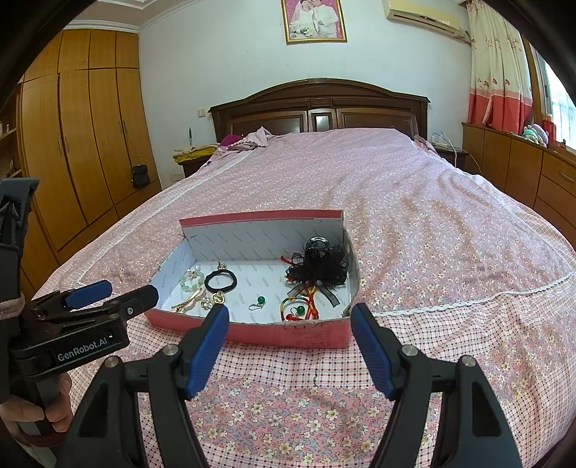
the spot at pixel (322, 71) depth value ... 58.4 inches
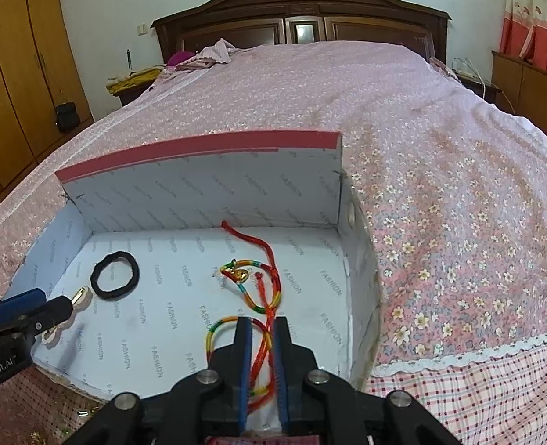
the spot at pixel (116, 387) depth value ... 5.0 inches
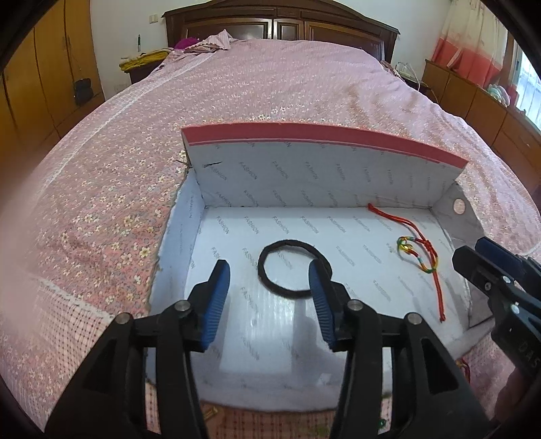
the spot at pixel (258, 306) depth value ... 5.5 inches
